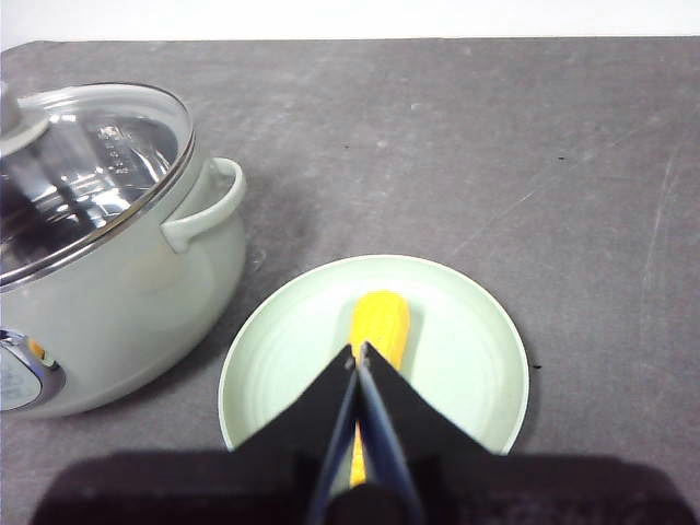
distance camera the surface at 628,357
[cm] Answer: The surface at 628,357 sits about 33.1 cm away.
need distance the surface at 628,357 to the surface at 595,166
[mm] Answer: I get 214 mm.
